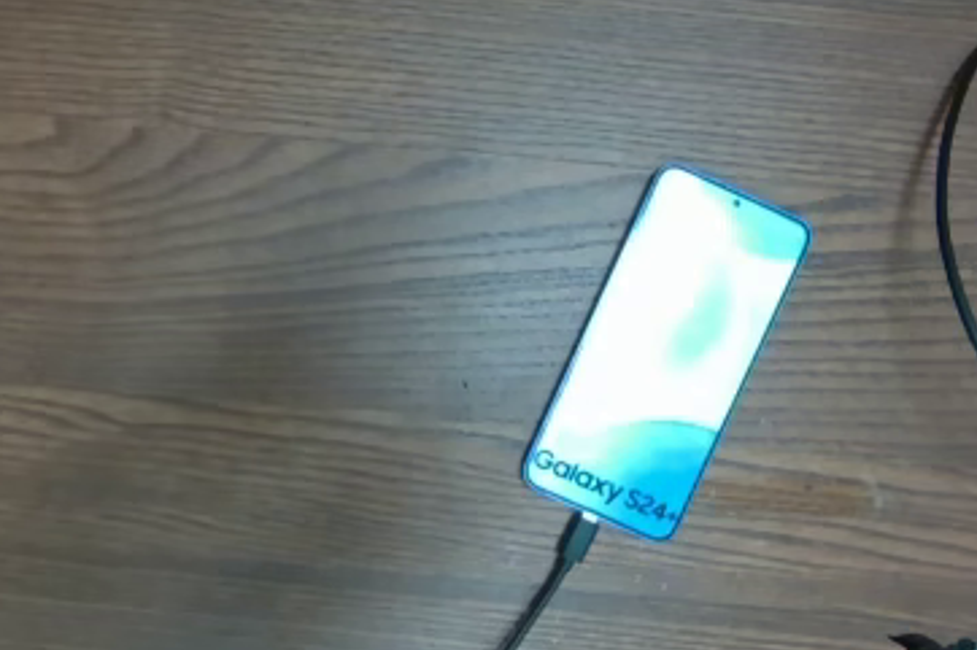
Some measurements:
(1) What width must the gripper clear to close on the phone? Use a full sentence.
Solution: The real-world width of the phone is close to 2.9 inches.
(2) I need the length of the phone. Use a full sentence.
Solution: Tip to tip, the phone measures about 6.2 inches.
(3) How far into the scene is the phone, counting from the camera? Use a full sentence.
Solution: The range from the camera to the phone is 15.3 inches.
